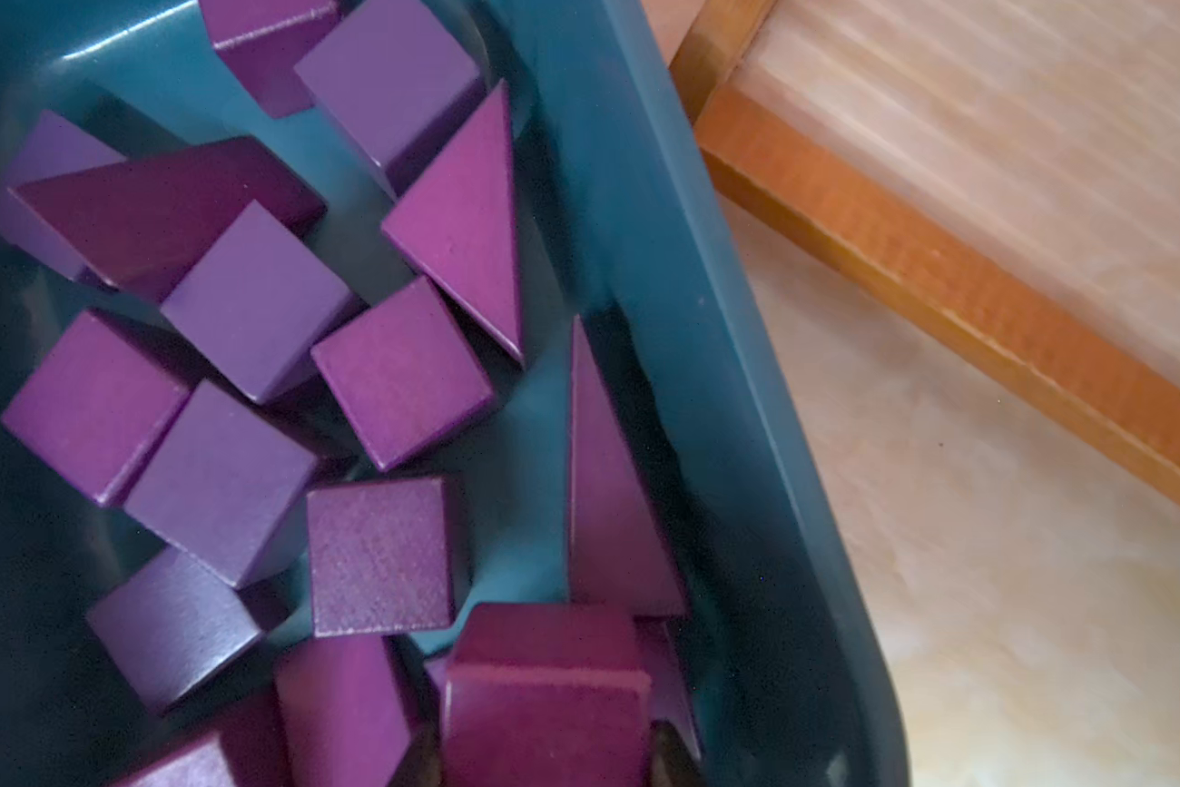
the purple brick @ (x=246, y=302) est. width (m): 0.030
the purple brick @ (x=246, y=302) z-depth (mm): 131
